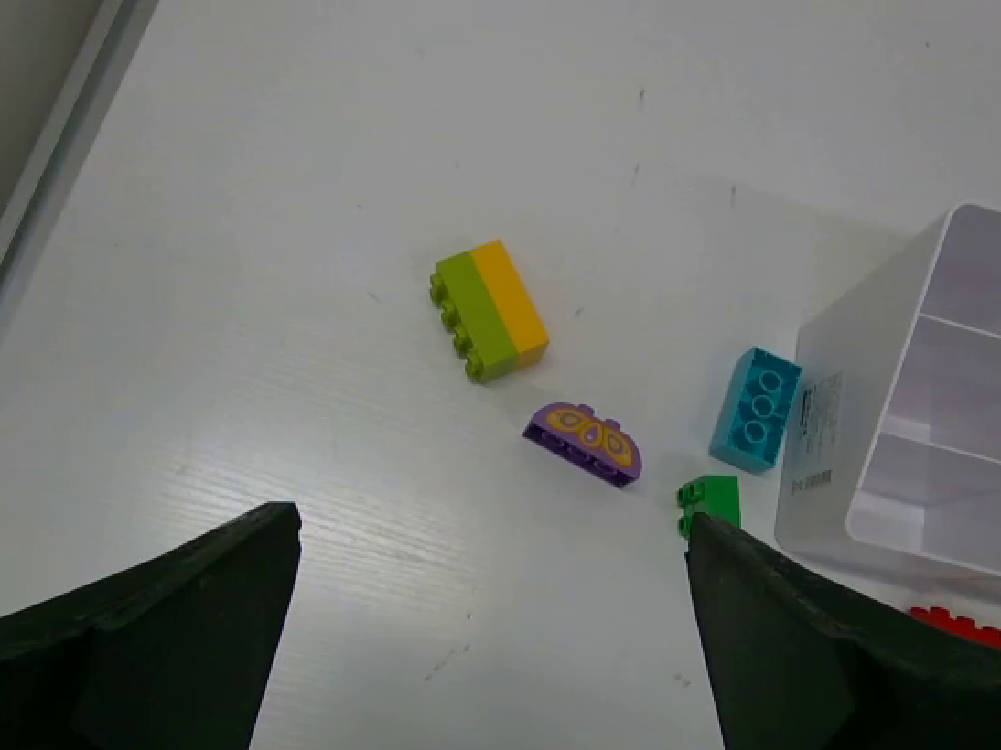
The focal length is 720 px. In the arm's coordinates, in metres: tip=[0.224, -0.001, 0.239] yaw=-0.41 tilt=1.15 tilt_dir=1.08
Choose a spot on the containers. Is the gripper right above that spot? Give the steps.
Containers: pixel (828, 414)
Going straight down, the gripper lands at: (433, 590)
Offset right in the image ~ 0.200 m
Offset up in the image ~ 0.090 m
Image right, in the arm's axes = (cos(yaw), sin(yaw)) = (cos(-0.41), sin(-0.41)) = (0.917, -0.399)
Image up, in the arm's axes = (-sin(yaw), cos(yaw)) = (0.399, 0.917)
Move = offset right * image right + offset up * image up = 0.200 * (0.917, -0.399) + 0.090 * (0.399, 0.917) = (0.219, 0.003) m
New position = tip + move = (0.224, -0.001) + (0.219, 0.003) = (0.443, 0.002) m
Distance to move = sqrt(0.219**2 + 0.003**2) = 0.219 m
Lined up (within 0.02 m)? 0.219 >= 0.02, so no
